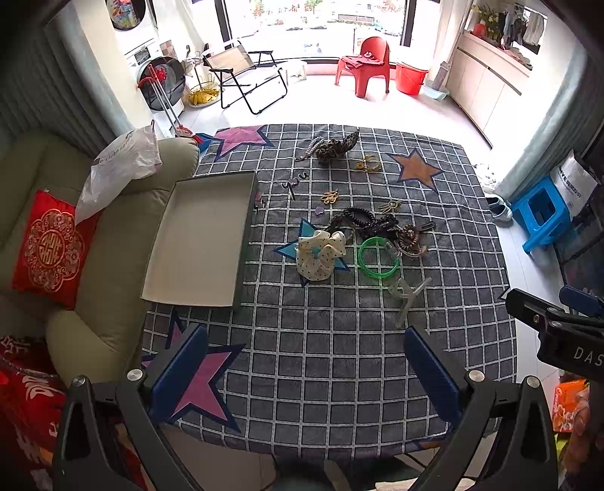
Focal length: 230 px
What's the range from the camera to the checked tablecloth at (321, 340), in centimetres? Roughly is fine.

36 centimeters

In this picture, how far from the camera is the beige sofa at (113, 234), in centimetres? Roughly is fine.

59 centimeters

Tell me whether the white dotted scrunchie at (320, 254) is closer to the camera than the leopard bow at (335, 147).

yes

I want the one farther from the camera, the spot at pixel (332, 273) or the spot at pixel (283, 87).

the spot at pixel (283, 87)

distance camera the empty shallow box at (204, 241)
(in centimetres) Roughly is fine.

44 centimeters

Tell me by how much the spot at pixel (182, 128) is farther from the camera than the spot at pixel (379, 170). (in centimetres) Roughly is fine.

74 centimeters

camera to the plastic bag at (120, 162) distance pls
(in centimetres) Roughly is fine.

60 centimeters

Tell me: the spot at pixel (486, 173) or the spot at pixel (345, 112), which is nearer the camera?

the spot at pixel (486, 173)

